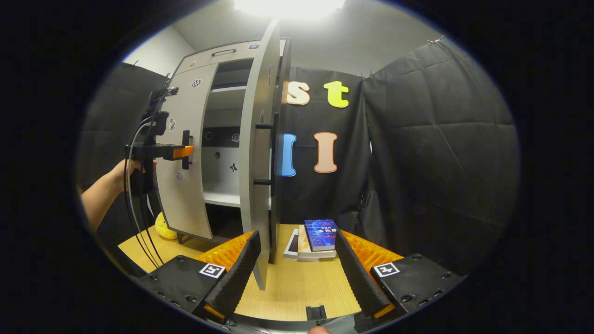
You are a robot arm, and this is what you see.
depth check: point x=391, y=239 vs point x=377, y=188, which is farther
Reply in plain English. From the camera's viewpoint, the farther of point x=391, y=239 and point x=377, y=188 is point x=377, y=188.
In this picture, how far from the camera is point x=383, y=125? Reply in plain English. The distance between the lens and point x=383, y=125 is 703 mm.
Checking: how far is point x=391, y=239 from point x=196, y=83? Reply in plain English. Straight-line distance, point x=391, y=239 to point x=196, y=83: 1147 mm.
I'd like the distance from the camera to point x=196, y=83. Reply in plain English. Point x=196, y=83 sits 261 mm from the camera.
What's the distance from my viewpoint to point x=346, y=181? Reply in plain English. The distance from the camera to point x=346, y=181 is 923 mm.
